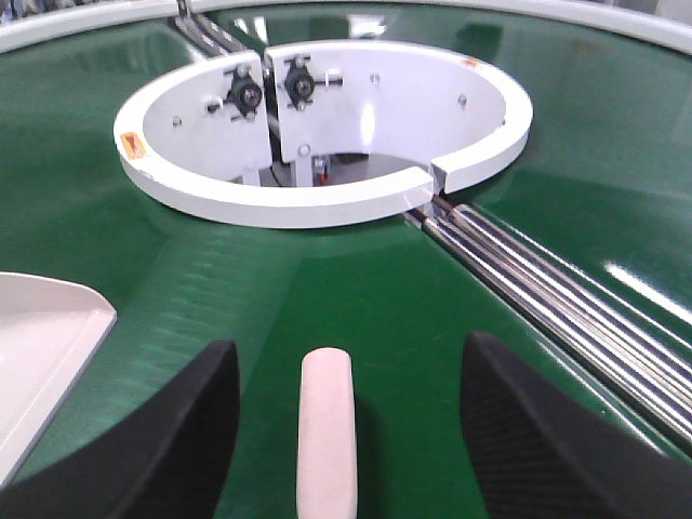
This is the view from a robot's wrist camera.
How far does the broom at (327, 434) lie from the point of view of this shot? The depth is 35.7 centimetres.
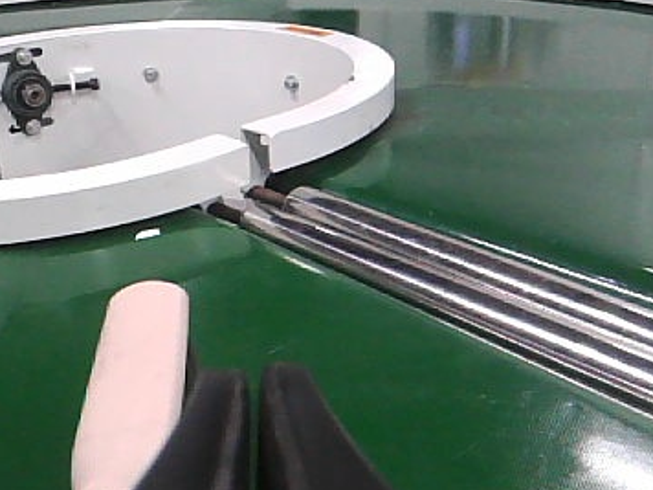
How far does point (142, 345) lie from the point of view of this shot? The depth is 37.1 centimetres.
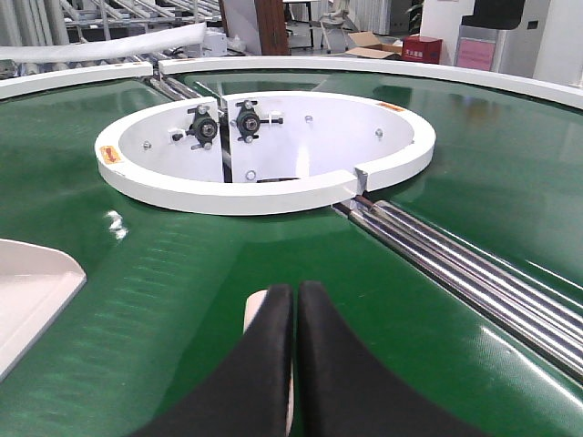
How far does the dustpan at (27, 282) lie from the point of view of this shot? The depth is 50.0 centimetres.
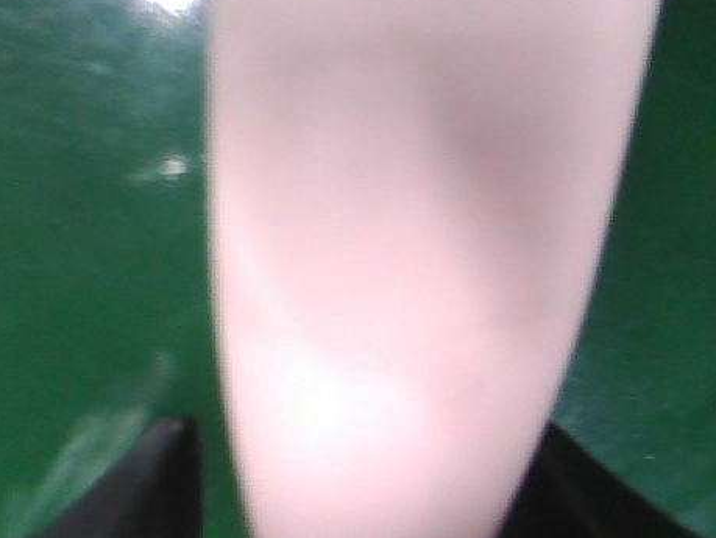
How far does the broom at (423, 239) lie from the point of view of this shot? The depth is 8.0 centimetres.
